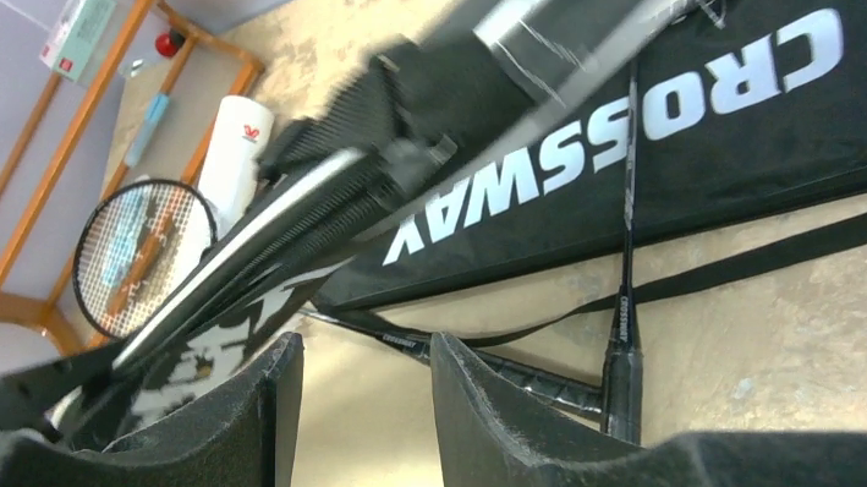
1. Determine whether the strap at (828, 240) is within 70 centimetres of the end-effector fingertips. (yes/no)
Yes
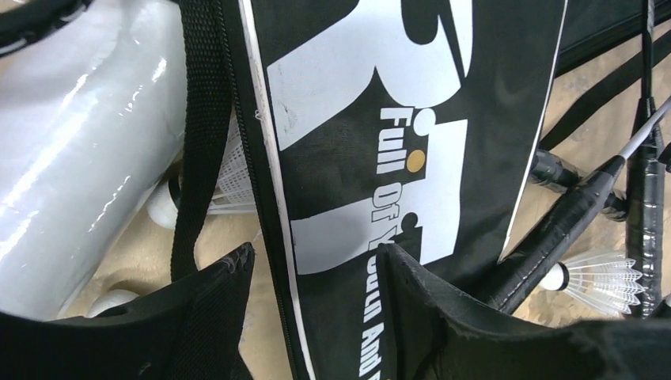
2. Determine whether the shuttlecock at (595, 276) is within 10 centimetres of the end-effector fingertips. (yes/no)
No
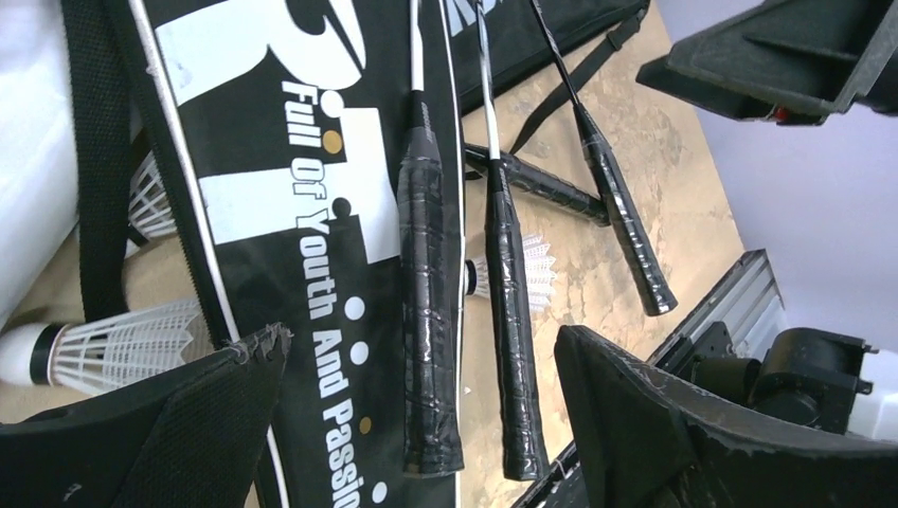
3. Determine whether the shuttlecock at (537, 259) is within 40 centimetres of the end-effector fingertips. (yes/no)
Yes
